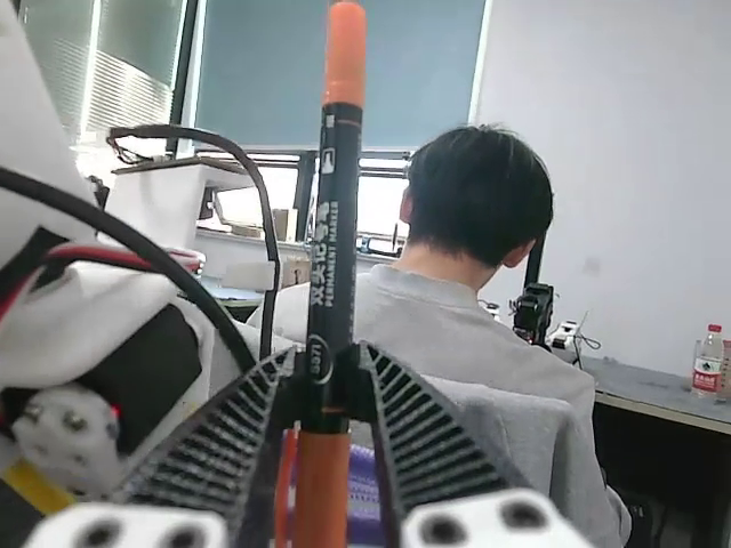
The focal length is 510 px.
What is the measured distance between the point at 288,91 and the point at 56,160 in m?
2.748

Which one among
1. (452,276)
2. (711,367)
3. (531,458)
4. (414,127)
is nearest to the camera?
(531,458)

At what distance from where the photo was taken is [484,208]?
2.073 ft

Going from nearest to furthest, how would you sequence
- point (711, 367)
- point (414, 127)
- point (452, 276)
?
point (452, 276), point (711, 367), point (414, 127)

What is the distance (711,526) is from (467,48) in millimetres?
1894

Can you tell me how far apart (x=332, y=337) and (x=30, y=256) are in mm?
70

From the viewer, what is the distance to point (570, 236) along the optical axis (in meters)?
1.916

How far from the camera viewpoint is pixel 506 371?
0.575 metres

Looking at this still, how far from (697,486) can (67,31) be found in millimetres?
3252

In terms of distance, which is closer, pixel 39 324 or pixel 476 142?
pixel 39 324

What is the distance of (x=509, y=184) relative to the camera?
631 millimetres

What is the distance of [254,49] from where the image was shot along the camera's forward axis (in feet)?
9.257

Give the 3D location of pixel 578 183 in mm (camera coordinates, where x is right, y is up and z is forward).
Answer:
(758, 340, 1918)

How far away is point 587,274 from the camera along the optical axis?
1.881 meters

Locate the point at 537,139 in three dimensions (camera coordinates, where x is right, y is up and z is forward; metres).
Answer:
(0.632, 0.524, 2.004)

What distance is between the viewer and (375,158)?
2452 millimetres

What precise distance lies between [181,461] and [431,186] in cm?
59.5

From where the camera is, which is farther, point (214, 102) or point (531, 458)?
point (214, 102)

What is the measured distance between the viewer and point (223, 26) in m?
2.955

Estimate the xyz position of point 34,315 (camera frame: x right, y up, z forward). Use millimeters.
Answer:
(-76, -9, 116)

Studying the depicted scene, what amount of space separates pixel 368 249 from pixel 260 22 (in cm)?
142.6

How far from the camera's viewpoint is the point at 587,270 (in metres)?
1.881
